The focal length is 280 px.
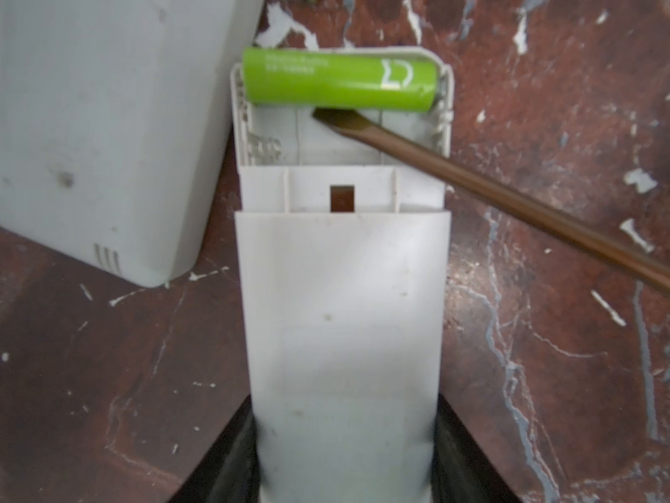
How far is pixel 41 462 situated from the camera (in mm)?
117

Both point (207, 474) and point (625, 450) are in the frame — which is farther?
point (625, 450)

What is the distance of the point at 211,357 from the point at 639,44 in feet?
0.487

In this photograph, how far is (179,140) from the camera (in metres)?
0.066

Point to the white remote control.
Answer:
(342, 305)

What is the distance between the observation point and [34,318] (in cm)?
10.2

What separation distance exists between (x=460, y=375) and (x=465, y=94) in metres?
0.080

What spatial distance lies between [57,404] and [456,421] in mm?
140

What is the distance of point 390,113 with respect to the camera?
0.068 meters

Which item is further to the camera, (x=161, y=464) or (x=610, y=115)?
(x=161, y=464)

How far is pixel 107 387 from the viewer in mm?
106

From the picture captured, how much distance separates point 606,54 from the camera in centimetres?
6.8

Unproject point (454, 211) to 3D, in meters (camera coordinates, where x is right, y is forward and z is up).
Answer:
(0.035, 0.081, 0.011)

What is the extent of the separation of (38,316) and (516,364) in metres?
0.161

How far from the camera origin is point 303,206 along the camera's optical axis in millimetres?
67

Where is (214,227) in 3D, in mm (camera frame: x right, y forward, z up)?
(-36, 87, 7)

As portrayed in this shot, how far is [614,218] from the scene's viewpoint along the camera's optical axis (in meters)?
0.077
